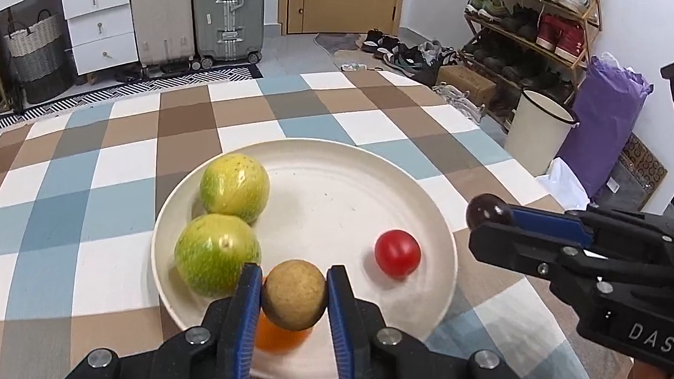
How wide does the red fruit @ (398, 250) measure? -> 1.1 in.
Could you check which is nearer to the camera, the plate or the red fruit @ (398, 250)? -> The red fruit.
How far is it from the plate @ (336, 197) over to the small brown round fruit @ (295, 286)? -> 6.1 in.
